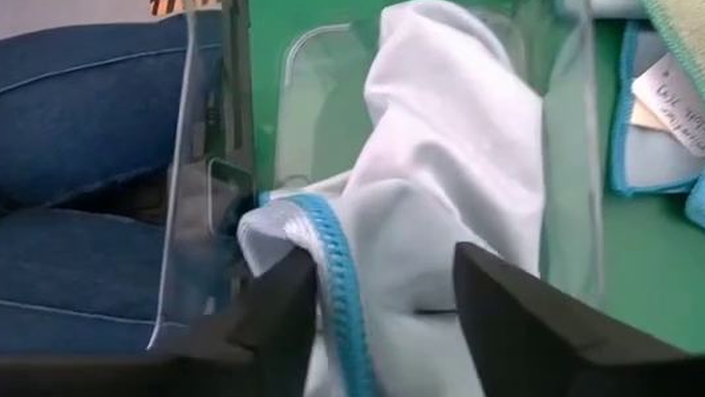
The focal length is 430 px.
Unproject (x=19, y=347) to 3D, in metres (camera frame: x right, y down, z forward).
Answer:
(-0.302, 0.135, 0.385)

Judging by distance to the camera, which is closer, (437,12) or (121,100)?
(437,12)

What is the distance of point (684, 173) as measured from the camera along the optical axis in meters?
0.210

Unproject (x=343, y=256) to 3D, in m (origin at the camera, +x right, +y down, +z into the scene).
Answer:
(-0.002, 0.013, 0.096)

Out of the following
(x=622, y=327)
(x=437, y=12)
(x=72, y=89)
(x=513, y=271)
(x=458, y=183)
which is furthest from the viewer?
(x=72, y=89)

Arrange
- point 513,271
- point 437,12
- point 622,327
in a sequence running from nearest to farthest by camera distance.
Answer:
point 622,327, point 513,271, point 437,12

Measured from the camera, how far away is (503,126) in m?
0.197

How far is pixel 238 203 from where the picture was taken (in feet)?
0.807

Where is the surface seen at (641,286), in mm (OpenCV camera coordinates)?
(143, 43, 212)

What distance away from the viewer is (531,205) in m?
0.191

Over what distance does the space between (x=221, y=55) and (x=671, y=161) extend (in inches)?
10.51

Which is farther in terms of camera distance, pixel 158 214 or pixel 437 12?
pixel 158 214

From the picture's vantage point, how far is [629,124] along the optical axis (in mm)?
218

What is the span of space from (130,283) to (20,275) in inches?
3.94

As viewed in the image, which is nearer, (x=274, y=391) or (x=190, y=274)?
(x=274, y=391)

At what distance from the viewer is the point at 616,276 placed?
0.708ft

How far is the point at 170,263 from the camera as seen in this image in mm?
194

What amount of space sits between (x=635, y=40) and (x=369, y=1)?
0.495 feet

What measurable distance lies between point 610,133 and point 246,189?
20.2 cm

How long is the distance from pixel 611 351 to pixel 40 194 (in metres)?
0.549

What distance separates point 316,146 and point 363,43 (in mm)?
72

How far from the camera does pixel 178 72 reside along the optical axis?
447 mm

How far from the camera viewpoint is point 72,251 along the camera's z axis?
1.361 ft
